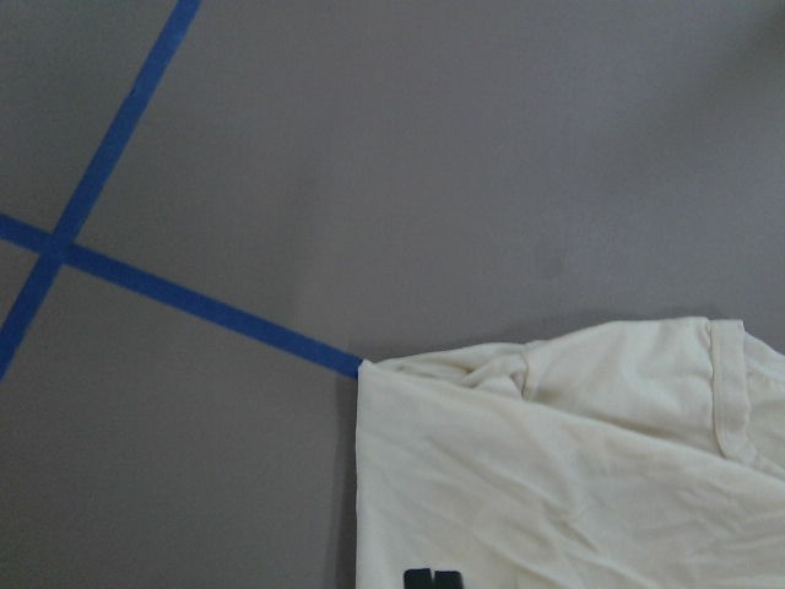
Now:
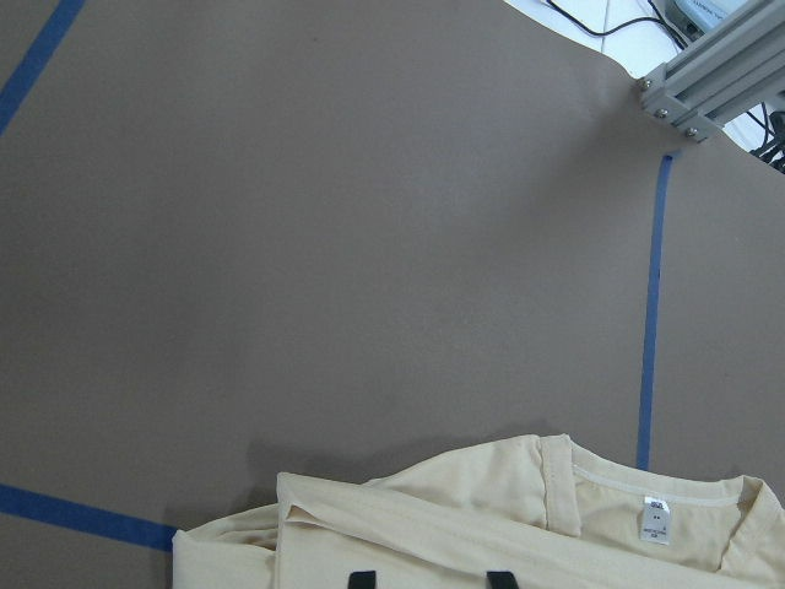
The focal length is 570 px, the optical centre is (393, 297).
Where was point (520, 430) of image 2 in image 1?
[688, 312]
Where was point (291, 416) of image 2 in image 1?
[461, 271]
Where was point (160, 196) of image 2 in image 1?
[344, 56]
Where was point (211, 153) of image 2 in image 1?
[390, 17]
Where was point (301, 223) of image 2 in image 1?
[473, 88]
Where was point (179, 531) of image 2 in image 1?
[366, 362]
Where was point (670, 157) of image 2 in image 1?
out of view
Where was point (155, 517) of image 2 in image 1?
[340, 345]
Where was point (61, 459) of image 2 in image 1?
[263, 286]
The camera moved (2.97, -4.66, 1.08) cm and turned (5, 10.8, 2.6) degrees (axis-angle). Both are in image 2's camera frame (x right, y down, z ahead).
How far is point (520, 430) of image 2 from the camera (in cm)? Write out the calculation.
In image 1: (688, 312)
Lens distortion: small
With the camera's turn undone = (688, 312) rotated by (-5, -10.8, -2.6) degrees = (565, 349)
Parallax in y = 349 - 430 = -81 px
Pixels from centre = 349 - 297 = 52 px
Depth = (focal length × move down - pixels from centre × move ahead) / parallax = (570 × (-4.66) - 52 × 1.08) / (-81) = (-2656.2 - 56.16) / (-81) = -2712.36 / (-81) = 33.5 cm
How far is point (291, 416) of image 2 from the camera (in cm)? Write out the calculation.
In image 1: (461, 271)
Lens distortion: small
With the camera's turn undone = (461, 271) rotated by (-5, -10.8, -2.6) degrees = (353, 320)
Parallax in y = 320 - 416 = -96 px
Pixels from centre = 320 - 297 = 23 px
Depth = (focal length × move down - pixels from centre × move ahead) / parallax = (570 × (-4.66) - 23 × 1.08) / (-96) = (-2656.2 - 24.84) / (-96) = -2681.04 / (-96) = 27.9 cm
